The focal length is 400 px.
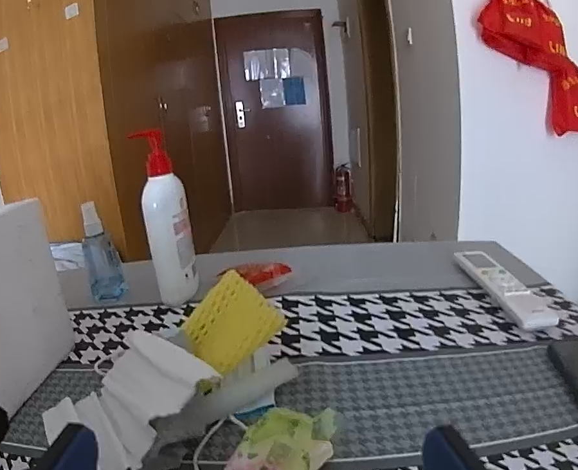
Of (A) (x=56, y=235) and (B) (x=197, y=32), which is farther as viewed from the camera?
(B) (x=197, y=32)

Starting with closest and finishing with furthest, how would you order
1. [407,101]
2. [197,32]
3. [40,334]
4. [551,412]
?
[551,412] < [40,334] < [407,101] < [197,32]

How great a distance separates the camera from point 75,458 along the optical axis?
7.6cm

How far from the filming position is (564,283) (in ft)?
4.579

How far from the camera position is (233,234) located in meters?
3.336

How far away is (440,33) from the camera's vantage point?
1.283 metres

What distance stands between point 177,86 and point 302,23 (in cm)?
184.9

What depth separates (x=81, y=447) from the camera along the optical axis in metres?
0.080

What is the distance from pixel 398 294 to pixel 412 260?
0.113 meters

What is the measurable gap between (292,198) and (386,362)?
12.248ft

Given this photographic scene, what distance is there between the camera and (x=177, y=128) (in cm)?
230.4

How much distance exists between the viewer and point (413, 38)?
1.590m

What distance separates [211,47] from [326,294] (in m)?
3.609

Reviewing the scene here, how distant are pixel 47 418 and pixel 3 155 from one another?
1619 millimetres

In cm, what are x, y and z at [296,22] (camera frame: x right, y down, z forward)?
(10.5, -212.6, 349.8)

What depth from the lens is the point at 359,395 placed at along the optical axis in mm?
270

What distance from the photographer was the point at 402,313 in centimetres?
38.6

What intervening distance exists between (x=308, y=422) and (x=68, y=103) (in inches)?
61.26

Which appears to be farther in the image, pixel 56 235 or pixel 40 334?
pixel 56 235

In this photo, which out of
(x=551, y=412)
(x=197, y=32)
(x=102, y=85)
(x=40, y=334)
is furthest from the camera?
(x=197, y=32)

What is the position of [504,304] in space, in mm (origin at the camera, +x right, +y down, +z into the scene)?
(225, 61, 362)

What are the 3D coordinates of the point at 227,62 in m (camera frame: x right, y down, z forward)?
(-0.560, -1.738, 3.617)

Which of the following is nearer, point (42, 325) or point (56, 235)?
point (42, 325)
